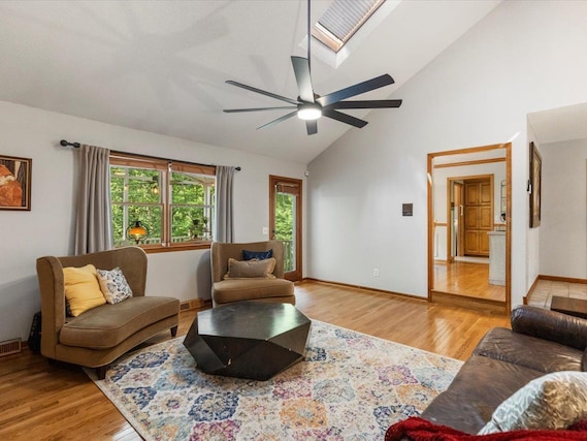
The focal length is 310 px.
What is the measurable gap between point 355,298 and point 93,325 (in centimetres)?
372

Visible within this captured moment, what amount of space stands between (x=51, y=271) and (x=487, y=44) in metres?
5.77

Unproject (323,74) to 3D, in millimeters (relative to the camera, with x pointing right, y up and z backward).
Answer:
(393, 1941, -4095)

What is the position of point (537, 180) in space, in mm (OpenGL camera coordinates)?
(3940, 650, -5110)

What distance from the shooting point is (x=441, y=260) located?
842cm

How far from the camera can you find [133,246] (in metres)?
3.70

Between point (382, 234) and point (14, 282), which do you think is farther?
point (382, 234)

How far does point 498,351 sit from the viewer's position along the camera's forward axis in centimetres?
201

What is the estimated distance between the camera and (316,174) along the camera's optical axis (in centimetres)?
641

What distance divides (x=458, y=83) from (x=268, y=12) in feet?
10.1

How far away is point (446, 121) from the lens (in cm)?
466

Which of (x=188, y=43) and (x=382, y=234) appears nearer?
(x=188, y=43)

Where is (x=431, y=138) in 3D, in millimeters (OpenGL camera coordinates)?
(2121, 1256, -4800)

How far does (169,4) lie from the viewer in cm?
258

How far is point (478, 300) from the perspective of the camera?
4462 millimetres

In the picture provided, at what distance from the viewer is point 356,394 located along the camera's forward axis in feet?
7.55

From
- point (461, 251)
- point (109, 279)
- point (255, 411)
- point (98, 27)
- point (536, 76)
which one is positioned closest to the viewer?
point (255, 411)

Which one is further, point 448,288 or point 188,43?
point 448,288

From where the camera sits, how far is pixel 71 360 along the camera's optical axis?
245 cm

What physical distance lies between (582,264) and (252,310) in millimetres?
6159

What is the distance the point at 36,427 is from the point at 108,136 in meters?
3.02

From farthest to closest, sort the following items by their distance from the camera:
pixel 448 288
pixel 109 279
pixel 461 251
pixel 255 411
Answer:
pixel 461 251
pixel 448 288
pixel 109 279
pixel 255 411

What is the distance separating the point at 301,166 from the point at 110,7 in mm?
4356
